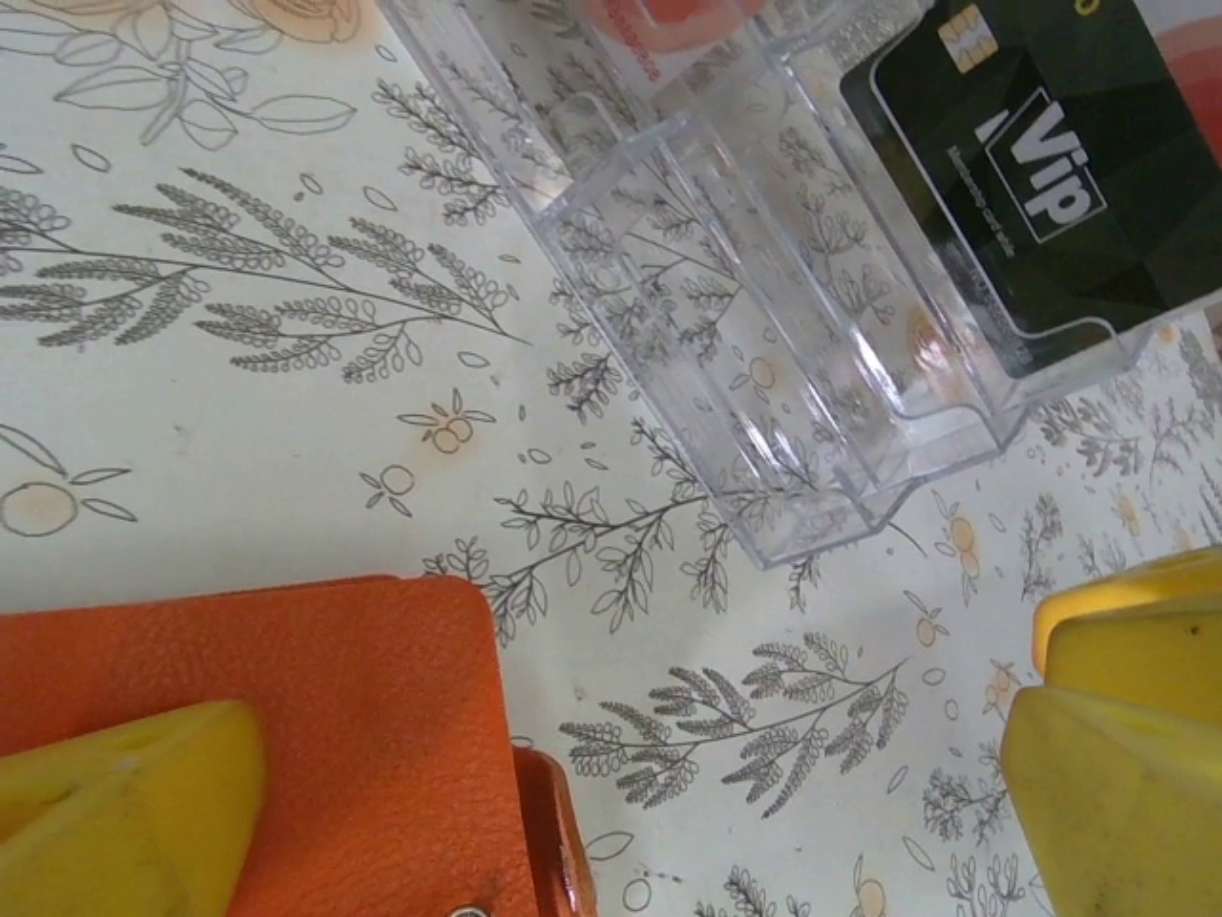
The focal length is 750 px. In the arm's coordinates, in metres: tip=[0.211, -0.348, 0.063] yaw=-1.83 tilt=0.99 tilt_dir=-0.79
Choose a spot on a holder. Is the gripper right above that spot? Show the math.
Holder: pixel (799, 402)
Spot straight below the gripper: (528, 734)
Gap right in the picture ≈ 0.095 m
Gap up in the picture ≈ 0.087 m
Picture right, in the arm's axes = (cos(yaw), sin(yaw)) = (cos(-1.83), sin(-1.83)) = (-0.256, -0.967)
Picture up, in the arm's axes = (-sin(yaw), cos(yaw)) = (0.967, -0.256)
Move = gap right · picture right + gap up · picture up = 0.095 · (-0.256, -0.967) + 0.087 · (0.967, -0.256) = (0.060, -0.114) m
Target = tip + move = (0.211, -0.348) + (0.060, -0.114) = (0.271, -0.462) m
Length of the move = √(0.060² + (-0.114)²) = 0.129 m
Lined up (within 0.02 m)? 0.129 ≥ 0.02, so no
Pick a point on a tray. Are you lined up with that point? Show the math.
Tray: pixel (766, 383)
Spot straight below the gripper: (528, 734)
Gap right in the picture ≈ 0.082 m
Gap up in the picture ≈ 0.090 m
Picture right, in the arm's axes = (cos(yaw), sin(yaw)) = (cos(-1.83), sin(-1.83)) = (-0.256, -0.967)
Picture up, in the arm's axes = (-sin(yaw), cos(yaw)) = (0.967, -0.256)
Move = gap right · picture right + gap up · picture up = 0.082 · (-0.256, -0.967) + 0.090 · (0.967, -0.256) = (0.066, -0.102) m
Target = tip + move = (0.211, -0.348) + (0.066, -0.102) = (0.277, -0.450) m
Length of the move = √(0.066² + (-0.102)²) = 0.121 m
Lined up (within 0.02 m)? 0.121 ≥ 0.02, so no
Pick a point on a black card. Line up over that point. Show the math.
Black card: pixel (1041, 163)
Spot straight below the gripper: (528, 734)
Gap right in the picture ≈ 0.093 m
Gap up in the picture ≈ 0.117 m
Picture right, in the arm's axes = (cos(yaw), sin(yaw)) = (cos(-1.83), sin(-1.83)) = (-0.256, -0.967)
Picture up, in the arm's axes = (-sin(yaw), cos(yaw)) = (0.967, -0.256)
Move = gap right · picture right + gap up · picture up = 0.093 · (-0.256, -0.967) + 0.117 · (0.967, -0.256) = (0.089, -0.120) m
Target = tip + move = (0.211, -0.348) + (0.089, -0.120) = (0.300, -0.468) m
Length of the move = √(0.089² + (-0.120)²) = 0.149 m
Already lined up (within 0.02 m)? 0.149 ≥ 0.02, so no
